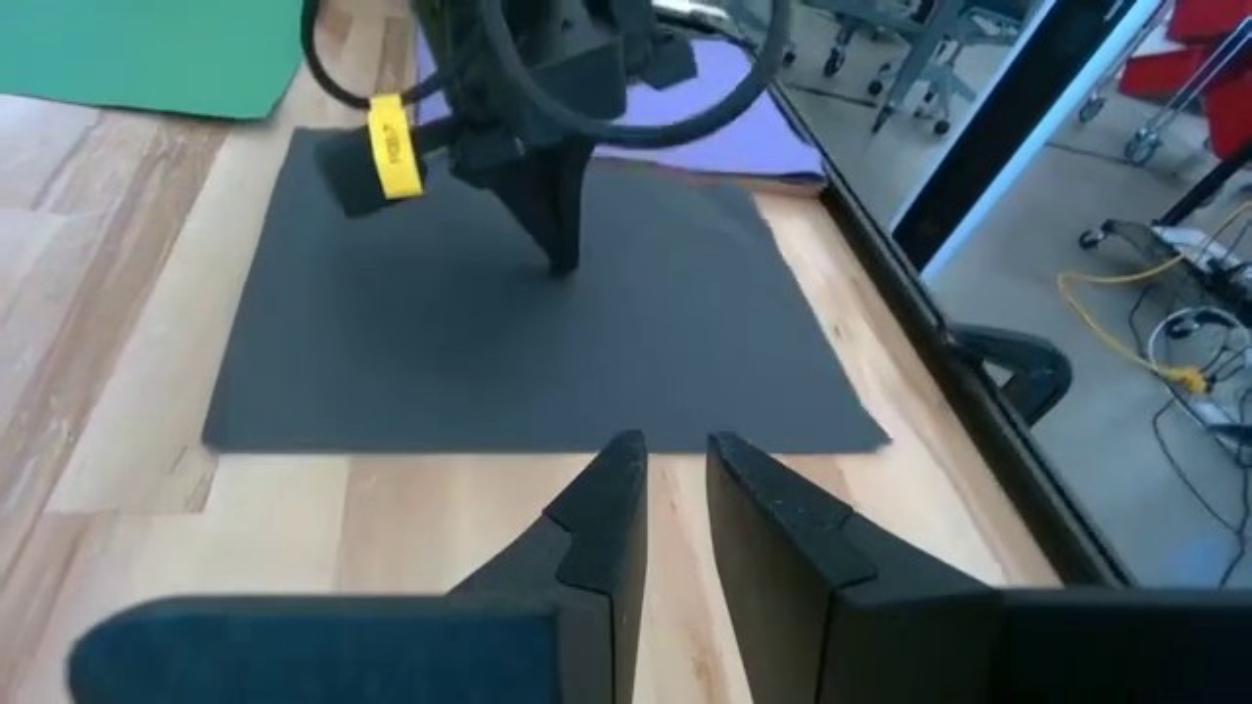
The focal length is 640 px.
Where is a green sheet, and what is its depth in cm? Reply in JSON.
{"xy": [198, 57], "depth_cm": 39.4}
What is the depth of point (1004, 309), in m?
2.068
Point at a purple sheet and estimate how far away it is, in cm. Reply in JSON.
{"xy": [754, 147], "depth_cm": 49.1}
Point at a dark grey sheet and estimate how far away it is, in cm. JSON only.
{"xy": [415, 345], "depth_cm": 28.8}
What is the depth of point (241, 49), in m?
0.413
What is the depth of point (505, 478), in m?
0.255
